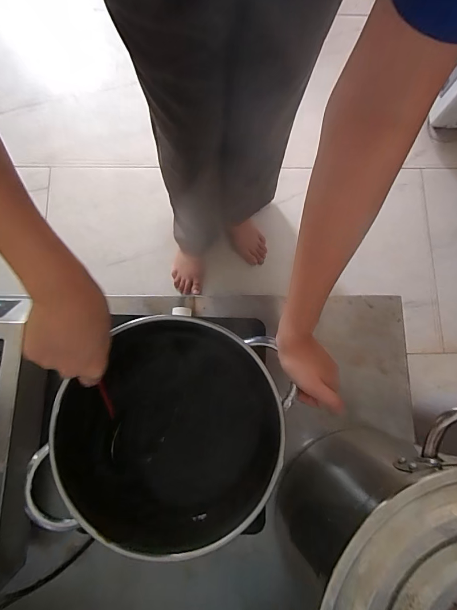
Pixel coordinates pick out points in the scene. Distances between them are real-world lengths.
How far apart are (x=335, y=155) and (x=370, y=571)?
0.343 metres

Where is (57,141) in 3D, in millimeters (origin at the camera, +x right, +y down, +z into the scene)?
(-526, -501, 1049)

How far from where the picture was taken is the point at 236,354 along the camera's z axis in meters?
0.543

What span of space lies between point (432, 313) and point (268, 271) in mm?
499

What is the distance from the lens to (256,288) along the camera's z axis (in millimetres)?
1009

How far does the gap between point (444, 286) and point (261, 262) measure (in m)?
0.558

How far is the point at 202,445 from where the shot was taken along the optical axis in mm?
496

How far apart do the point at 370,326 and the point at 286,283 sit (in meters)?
0.415

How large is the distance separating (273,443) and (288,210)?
2.377 ft

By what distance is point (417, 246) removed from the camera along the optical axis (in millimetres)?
1047

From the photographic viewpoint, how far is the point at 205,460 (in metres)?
0.487

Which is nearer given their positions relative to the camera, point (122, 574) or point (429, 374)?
point (122, 574)

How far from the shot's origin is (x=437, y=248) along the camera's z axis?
1.056m

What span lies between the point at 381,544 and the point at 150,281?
84.4 cm

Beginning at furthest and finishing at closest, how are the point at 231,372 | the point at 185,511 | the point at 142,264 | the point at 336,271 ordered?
1. the point at 142,264
2. the point at 231,372
3. the point at 185,511
4. the point at 336,271

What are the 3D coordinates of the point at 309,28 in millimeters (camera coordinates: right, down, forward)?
(106, -362, 448)

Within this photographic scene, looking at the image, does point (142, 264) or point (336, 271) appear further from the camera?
point (142, 264)

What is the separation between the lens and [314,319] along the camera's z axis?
1.214ft

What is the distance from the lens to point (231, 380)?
533 millimetres

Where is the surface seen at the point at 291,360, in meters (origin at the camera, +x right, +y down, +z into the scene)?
(0.072, 0.064, 0.392)

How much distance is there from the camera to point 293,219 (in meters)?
1.015

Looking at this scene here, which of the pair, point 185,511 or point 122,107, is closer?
point 185,511

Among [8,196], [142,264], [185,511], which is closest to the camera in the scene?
[8,196]
